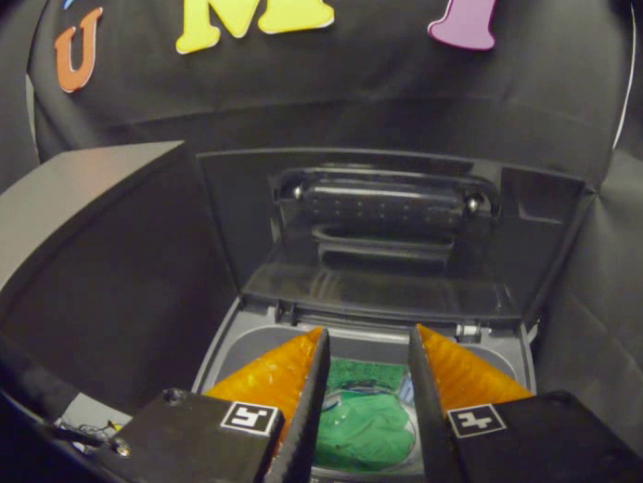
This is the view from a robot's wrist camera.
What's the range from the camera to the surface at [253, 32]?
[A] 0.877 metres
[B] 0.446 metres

[B] 0.446 metres

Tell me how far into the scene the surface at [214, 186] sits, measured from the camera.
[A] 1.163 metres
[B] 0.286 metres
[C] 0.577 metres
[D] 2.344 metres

[B] 0.286 metres

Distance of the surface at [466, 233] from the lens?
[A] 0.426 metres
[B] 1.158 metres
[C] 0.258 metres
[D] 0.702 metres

[C] 0.258 metres

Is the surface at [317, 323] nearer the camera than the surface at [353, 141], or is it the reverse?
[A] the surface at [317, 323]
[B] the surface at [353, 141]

[A] the surface at [317, 323]

